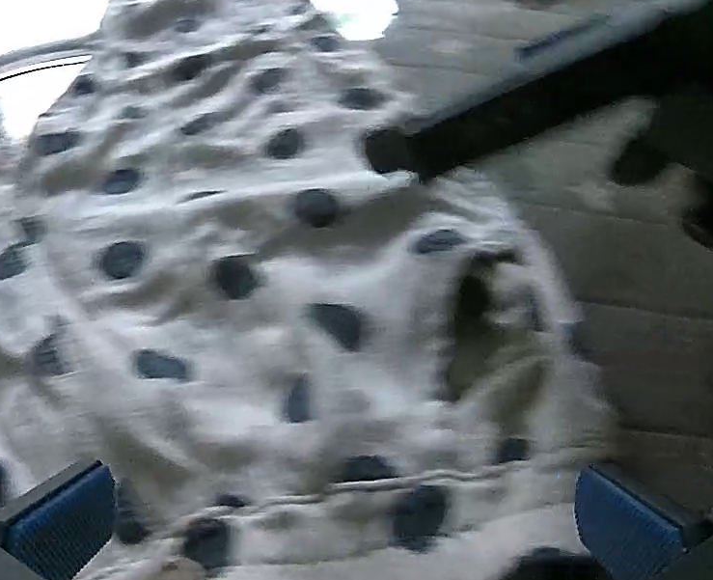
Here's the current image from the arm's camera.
pixel (473, 566)-pixel (432, 362) closer to camera: Pixel (473, 566)
spatial distance pixel (620, 192) to pixel (417, 316): 12.0 centimeters
which nearer pixel (487, 366) vs pixel (139, 144): Pixel (487, 366)
camera range to pixel (620, 192): 30.0 centimeters
pixel (473, 566) distance from pixel (432, 362): 7.4 centimeters
pixel (55, 96) ↔ pixel (139, 144) distance: 8.1 centimeters
lens-to-pixel (417, 316) distance: 24.7 centimeters
